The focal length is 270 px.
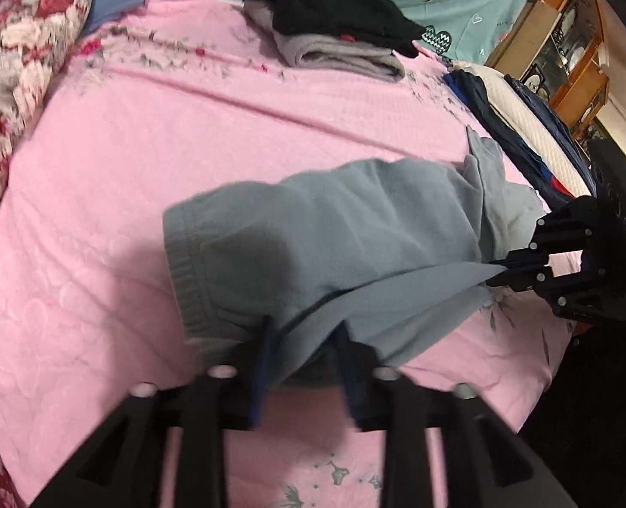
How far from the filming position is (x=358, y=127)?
0.856 feet

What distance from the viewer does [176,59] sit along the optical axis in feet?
0.732

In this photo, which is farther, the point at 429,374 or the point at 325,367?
the point at 429,374

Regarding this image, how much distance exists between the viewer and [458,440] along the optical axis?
0.161 ft

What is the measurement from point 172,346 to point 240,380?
0.067m

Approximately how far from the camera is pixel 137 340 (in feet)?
0.357

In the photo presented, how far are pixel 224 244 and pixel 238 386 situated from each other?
59mm

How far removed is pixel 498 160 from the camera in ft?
1.167

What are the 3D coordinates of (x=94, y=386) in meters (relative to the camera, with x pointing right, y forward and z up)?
(-0.110, 0.087, -0.068)

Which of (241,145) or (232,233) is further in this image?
(241,145)

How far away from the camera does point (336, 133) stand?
9.48 inches

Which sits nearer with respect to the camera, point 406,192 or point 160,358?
point 160,358

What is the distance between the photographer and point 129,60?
19.7 centimetres

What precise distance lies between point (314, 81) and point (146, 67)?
210mm

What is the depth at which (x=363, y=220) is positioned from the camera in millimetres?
154

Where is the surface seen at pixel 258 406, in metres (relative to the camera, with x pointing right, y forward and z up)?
(-0.015, 0.065, -0.043)

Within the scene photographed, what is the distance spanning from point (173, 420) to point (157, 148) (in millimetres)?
189
